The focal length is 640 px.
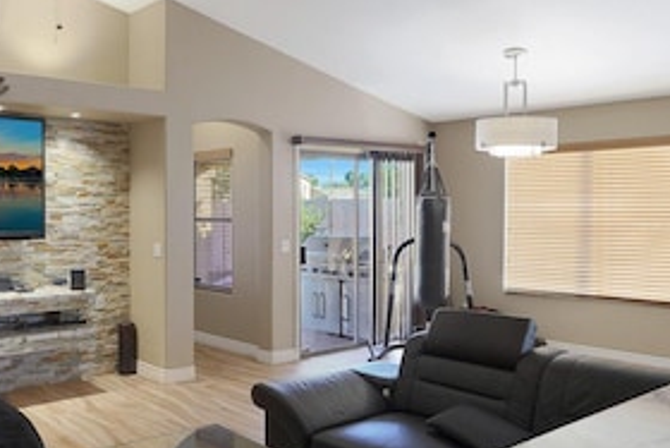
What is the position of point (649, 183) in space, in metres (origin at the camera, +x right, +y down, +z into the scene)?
(2.77, -0.38, 6.70)

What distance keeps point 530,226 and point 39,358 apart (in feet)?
16.9

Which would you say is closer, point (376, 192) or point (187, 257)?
point (187, 257)

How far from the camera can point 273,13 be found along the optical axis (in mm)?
5403

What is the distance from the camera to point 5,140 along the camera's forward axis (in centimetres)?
469

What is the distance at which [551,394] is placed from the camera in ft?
10.5

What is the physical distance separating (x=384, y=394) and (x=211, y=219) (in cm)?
404

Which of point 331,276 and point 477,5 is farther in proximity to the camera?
point 331,276

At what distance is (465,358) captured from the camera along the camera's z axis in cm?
360

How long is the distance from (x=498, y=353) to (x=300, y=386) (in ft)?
3.33

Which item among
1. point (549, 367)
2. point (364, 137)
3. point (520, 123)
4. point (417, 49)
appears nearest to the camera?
point (549, 367)

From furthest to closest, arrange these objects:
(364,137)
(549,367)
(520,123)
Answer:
(364,137) → (520,123) → (549,367)

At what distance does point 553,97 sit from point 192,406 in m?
4.53

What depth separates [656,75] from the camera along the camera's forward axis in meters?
6.07

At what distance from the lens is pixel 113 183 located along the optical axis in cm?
558

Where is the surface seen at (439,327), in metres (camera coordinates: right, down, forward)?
(0.52, 0.57, 3.76)

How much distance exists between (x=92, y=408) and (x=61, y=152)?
2.21 metres

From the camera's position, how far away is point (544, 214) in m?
7.25

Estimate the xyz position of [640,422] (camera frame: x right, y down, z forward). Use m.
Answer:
(0.50, 0.34, 1.26)

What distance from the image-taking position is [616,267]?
22.6ft

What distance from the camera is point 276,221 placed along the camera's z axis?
618 cm

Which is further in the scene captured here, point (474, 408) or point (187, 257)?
point (187, 257)

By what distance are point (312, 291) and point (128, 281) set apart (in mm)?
2786
